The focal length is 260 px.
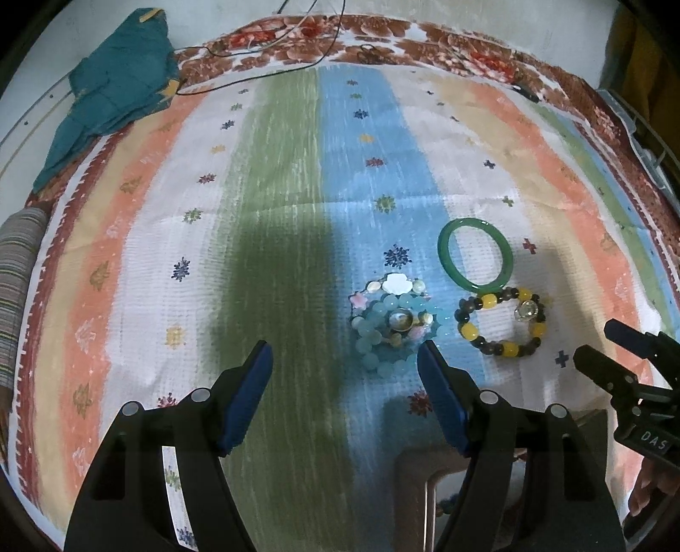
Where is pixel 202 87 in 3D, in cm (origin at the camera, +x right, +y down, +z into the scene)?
(-30.3, -41.1, 38.0)

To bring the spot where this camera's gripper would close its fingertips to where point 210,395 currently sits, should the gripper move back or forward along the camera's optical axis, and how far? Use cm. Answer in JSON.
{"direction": "back", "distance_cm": 5.8}

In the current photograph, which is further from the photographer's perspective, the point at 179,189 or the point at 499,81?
the point at 499,81

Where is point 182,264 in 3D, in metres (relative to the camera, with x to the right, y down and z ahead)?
(-0.143, -0.014, 0.199)

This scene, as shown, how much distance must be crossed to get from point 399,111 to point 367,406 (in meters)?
0.368

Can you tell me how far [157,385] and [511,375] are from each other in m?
0.278

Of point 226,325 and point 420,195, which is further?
point 420,195

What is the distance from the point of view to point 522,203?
24.0 centimetres

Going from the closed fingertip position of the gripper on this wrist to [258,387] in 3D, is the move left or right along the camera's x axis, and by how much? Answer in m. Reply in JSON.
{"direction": "left", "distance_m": 0.035}

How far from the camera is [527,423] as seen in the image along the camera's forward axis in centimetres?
6.2

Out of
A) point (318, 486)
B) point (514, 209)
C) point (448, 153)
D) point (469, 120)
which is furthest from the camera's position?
point (469, 120)

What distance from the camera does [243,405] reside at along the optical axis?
0.258ft

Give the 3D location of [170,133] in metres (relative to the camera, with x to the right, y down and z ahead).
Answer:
(-0.277, -0.233, 0.299)

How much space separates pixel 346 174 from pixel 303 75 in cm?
31.1

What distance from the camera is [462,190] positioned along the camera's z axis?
244mm

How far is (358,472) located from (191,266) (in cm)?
20.7

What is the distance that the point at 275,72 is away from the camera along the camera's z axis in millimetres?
387

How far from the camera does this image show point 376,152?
269 mm

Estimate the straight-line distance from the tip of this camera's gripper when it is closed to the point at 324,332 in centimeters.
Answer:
5.3

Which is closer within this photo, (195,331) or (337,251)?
(195,331)

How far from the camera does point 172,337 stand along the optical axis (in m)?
0.171

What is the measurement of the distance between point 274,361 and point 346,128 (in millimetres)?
279

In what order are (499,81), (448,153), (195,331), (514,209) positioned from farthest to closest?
(499,81), (448,153), (514,209), (195,331)

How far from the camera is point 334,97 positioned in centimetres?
33.0

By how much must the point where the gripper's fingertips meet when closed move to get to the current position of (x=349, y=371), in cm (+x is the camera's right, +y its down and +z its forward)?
(0.3, 2.7, 3.9)

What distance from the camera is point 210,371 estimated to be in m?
0.162

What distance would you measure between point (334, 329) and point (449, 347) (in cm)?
8.7
